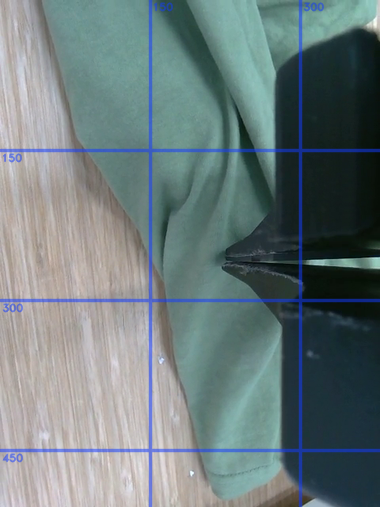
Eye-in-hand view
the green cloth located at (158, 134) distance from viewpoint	13.2 cm.
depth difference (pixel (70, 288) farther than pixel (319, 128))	13.0 cm.
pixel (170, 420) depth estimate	18.9 cm.
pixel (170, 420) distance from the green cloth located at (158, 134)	16.3 cm.
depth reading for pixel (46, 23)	14.6 cm.
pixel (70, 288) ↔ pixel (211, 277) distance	7.4 cm.
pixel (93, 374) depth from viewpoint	16.9 cm.
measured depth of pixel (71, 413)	16.7 cm.
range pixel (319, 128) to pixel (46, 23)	17.1 cm.
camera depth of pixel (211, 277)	15.2 cm.
